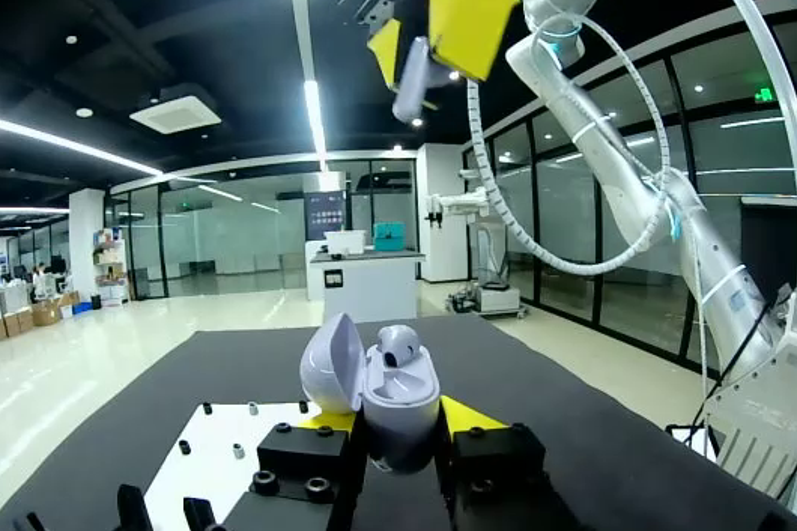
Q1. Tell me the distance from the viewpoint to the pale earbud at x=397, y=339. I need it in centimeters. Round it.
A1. ~12 cm

